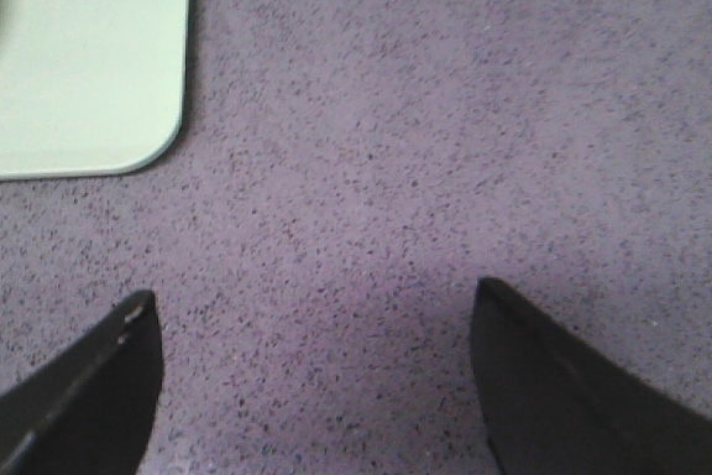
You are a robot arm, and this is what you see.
My fingers vs the light green tray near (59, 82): how far apart, left to right in m? Digits only. Count right as positive. -> -0.148
